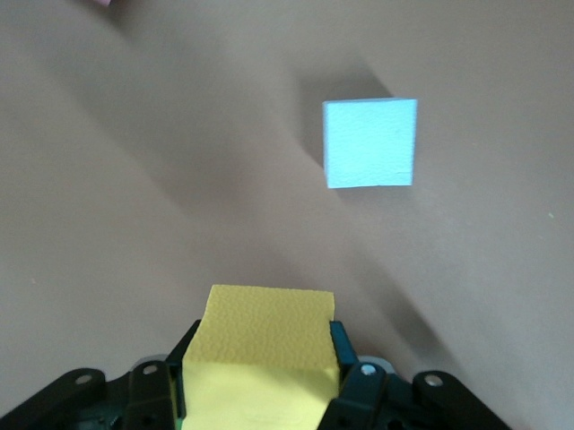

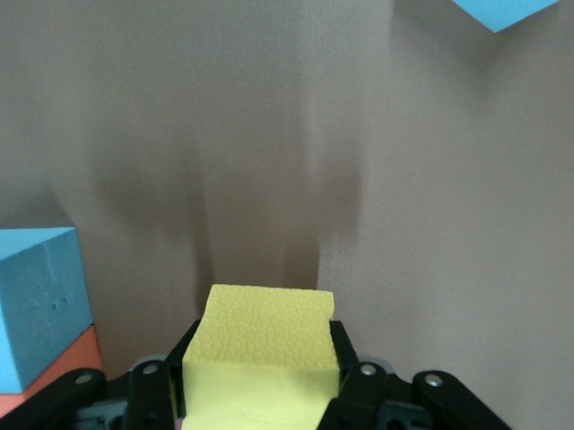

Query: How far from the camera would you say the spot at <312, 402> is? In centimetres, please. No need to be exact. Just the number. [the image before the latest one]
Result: 12
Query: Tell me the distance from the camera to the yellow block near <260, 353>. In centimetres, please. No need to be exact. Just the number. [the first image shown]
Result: 12
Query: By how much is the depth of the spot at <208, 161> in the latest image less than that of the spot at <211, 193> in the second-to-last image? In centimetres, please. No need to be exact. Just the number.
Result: 13
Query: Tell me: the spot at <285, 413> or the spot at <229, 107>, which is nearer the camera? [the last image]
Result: spot at <285, 413>
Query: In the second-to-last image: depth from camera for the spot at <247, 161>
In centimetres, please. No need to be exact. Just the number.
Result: 31
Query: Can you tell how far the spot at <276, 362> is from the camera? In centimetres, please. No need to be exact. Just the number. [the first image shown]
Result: 12
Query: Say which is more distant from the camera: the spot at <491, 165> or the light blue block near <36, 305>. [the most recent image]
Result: spot at <491, 165>
